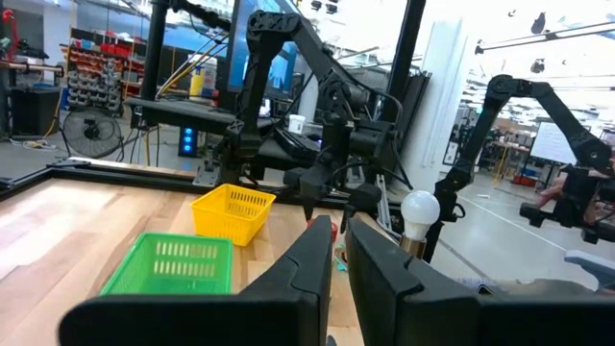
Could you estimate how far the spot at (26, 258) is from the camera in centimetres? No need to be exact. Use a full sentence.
Seen from the camera, the spot at (26, 258) lies at a depth of 41 cm.
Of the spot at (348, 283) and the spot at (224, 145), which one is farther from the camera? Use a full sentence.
Between the spot at (224, 145) and the spot at (348, 283), the object deeper in the scene is the spot at (224, 145).
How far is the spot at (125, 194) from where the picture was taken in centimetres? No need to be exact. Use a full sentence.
The distance between the lens and the spot at (125, 194) is 68 cm.
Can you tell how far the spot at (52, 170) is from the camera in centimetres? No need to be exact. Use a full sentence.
From where the picture was taken, the spot at (52, 170) is about 71 cm away.
